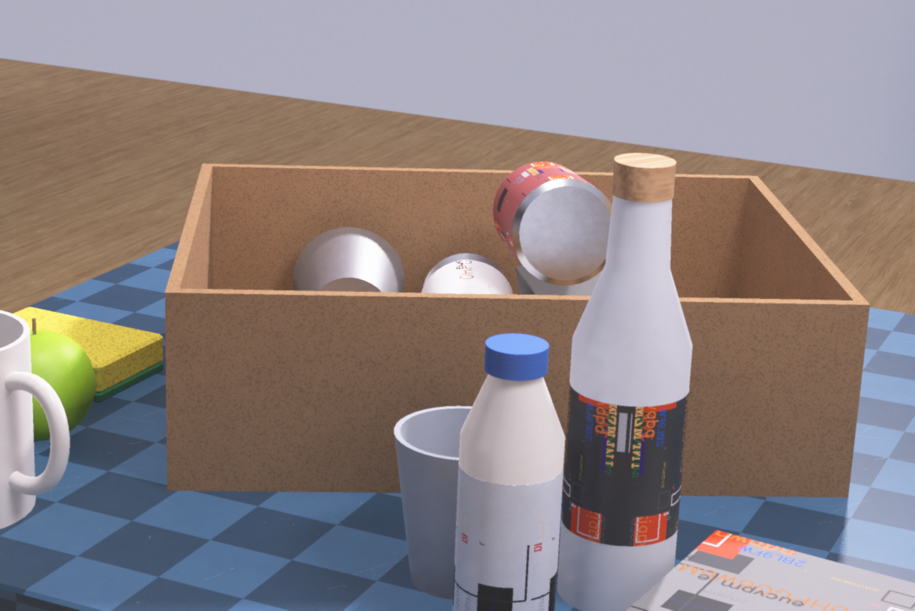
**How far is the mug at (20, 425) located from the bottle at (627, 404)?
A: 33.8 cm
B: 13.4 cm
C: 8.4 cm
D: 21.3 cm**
A

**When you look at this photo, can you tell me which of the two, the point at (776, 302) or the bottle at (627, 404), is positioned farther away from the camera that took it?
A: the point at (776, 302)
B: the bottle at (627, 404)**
A

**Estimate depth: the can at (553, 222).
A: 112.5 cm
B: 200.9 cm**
A

